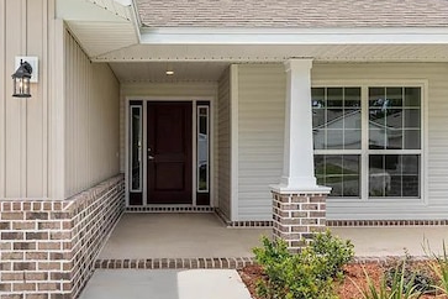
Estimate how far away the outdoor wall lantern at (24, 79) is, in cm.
412.9
